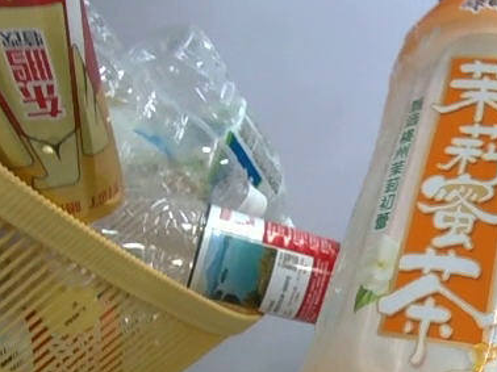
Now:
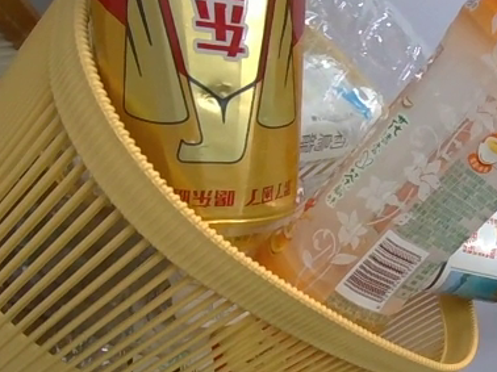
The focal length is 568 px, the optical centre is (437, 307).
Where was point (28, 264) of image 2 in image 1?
out of view
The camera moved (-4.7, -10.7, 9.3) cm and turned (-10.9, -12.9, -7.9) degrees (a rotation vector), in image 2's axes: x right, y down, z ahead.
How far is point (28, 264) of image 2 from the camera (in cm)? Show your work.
Match in image 1: out of view, so can't triangulate
Depth ≈ 20.6 cm
